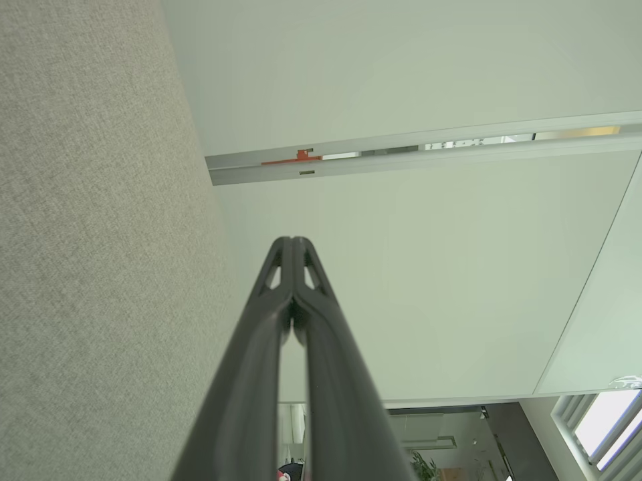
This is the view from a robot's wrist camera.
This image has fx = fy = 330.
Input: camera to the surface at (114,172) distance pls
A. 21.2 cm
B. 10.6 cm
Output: A.
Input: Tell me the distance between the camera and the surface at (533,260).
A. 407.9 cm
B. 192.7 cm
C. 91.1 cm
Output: C.
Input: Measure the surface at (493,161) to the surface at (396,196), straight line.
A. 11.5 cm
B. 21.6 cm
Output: B.
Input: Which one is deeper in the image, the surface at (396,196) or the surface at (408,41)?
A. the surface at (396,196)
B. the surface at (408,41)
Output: A.
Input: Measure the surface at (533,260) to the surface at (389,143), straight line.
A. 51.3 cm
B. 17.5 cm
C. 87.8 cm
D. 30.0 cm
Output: A.
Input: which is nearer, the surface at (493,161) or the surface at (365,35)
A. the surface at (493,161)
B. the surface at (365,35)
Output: B.
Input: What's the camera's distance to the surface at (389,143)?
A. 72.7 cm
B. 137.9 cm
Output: A.
